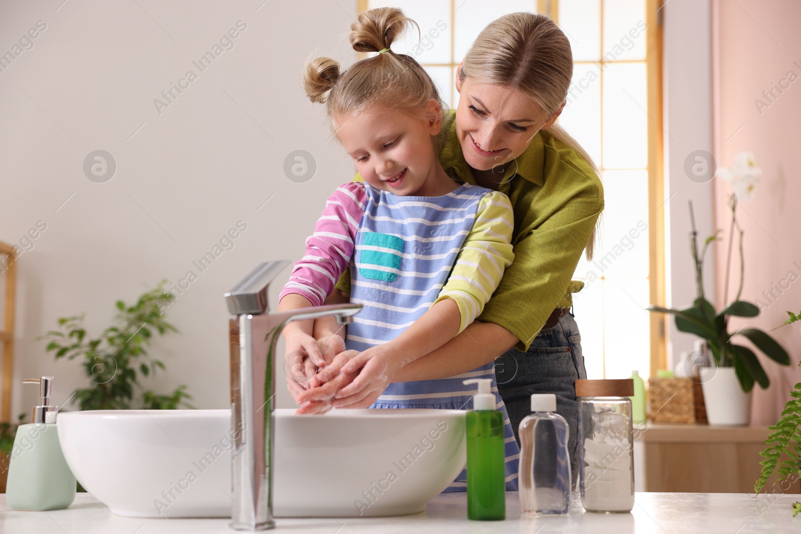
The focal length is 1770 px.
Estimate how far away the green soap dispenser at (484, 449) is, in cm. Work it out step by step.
Opposite edges: (483, 379), (487, 520)
True size ≈ 15.0 cm
Size in pixels = √((487 − 483)² + (520 − 379)²) = 141 px
Distance from the camera = focal length × true size / size in pixels = 1770 × 15.0 / 141 = 188.3 cm
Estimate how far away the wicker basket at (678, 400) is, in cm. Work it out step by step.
Opposite edges: (649, 401), (704, 401)
True size ≈ 15.4 cm
Size in pixels = 704 − 649 = 55 px
Distance from the camera = focal length × true size / size in pixels = 1770 × 15.4 / 55 = 495.6 cm
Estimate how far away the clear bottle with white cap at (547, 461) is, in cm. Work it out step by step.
Opposite edges: (544, 393), (544, 513)
True size ≈ 12.9 cm
Size in pixels = 513 − 393 = 120 px
Distance from the camera = focal length × true size / size in pixels = 1770 × 12.9 / 120 = 190.3 cm
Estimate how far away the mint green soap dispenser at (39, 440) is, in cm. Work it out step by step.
Opposite edges: (41, 377), (40, 510)
True size ≈ 14.8 cm
Size in pixels = √((41 − 40)² + (510 − 377)²) = 133 px
Distance from the camera = focal length × true size / size in pixels = 1770 × 14.8 / 133 = 197.0 cm
